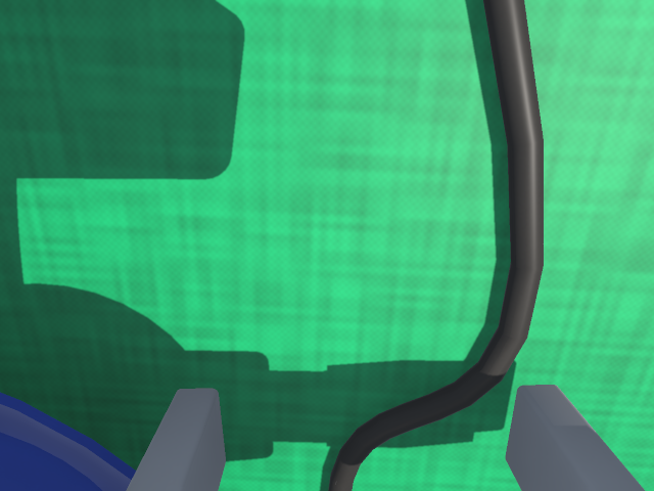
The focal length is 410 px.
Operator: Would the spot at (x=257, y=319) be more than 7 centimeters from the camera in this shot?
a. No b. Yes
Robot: b
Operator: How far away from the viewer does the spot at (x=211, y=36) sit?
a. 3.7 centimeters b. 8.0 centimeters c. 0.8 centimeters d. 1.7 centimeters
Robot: b
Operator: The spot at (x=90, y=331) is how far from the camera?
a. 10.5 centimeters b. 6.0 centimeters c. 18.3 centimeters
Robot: a
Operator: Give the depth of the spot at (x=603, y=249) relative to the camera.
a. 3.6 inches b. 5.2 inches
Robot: a
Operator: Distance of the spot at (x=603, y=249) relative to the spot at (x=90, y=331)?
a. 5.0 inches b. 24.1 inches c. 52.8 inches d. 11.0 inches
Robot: a
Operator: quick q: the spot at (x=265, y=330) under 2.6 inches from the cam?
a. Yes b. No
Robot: b
